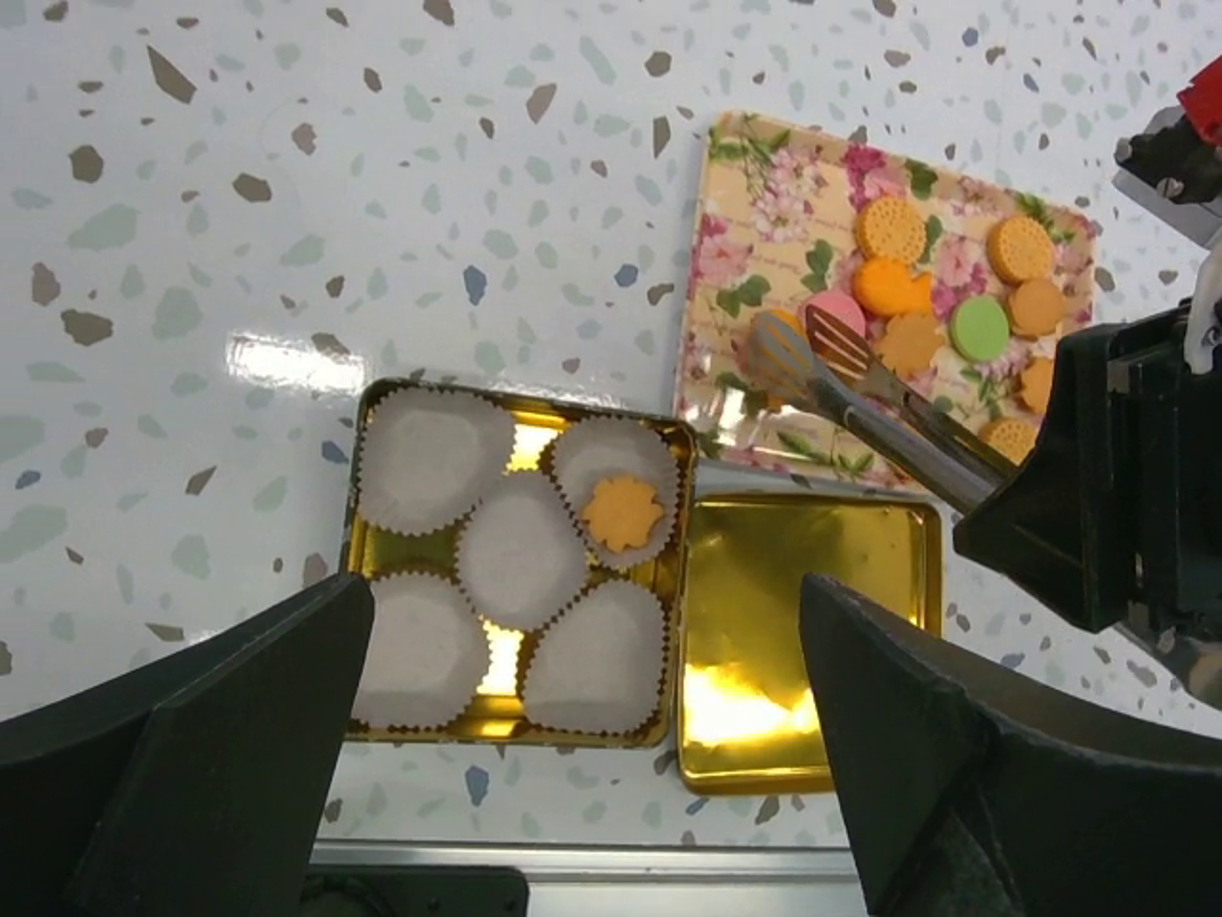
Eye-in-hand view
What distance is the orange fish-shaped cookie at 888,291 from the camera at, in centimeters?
45.9 cm

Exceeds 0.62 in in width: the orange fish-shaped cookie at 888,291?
yes

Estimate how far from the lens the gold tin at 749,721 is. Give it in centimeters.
44.4 cm

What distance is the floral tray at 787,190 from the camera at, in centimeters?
46.7 cm

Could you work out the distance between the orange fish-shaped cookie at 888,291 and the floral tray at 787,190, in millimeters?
90 mm

